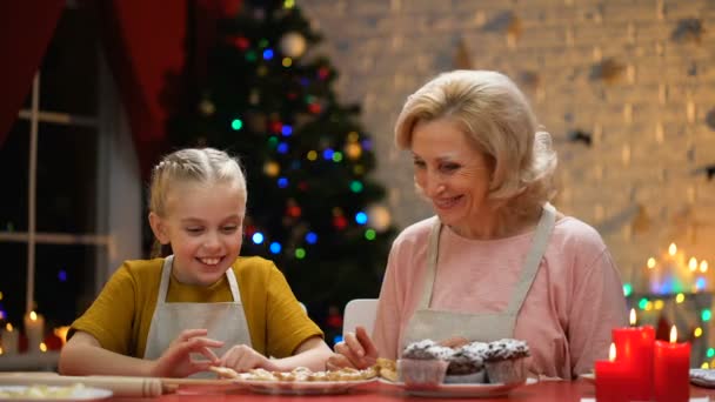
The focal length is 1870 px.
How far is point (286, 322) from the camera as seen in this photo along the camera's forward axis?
399cm

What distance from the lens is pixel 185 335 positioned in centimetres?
324

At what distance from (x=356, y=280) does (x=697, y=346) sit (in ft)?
5.24

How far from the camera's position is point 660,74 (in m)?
9.15

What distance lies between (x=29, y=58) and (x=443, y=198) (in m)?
3.71

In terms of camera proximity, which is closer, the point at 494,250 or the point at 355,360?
the point at 355,360

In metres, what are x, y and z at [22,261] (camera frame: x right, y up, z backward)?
(-1.39, -0.25, -7.78)

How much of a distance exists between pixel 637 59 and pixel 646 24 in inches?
7.0

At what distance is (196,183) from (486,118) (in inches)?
23.9

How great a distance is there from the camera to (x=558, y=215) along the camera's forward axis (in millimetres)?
3982

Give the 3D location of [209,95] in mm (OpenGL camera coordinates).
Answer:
(-675, 481, -8566)

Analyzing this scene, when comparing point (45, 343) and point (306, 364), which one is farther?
point (45, 343)

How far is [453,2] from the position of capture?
977cm

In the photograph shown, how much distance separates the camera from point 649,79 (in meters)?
9.17

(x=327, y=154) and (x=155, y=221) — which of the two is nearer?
(x=155, y=221)

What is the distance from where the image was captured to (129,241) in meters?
8.51

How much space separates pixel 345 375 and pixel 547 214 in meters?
1.14

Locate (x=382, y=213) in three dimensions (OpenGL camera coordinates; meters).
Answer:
(0.12, -0.06, -8.70)

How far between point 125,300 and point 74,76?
443cm

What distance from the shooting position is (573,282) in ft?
12.3

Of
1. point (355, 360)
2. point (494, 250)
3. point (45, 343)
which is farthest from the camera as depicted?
point (45, 343)

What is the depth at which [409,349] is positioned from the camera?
9.11 feet

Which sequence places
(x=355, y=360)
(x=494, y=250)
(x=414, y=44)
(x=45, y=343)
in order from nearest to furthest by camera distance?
(x=355, y=360), (x=494, y=250), (x=45, y=343), (x=414, y=44)
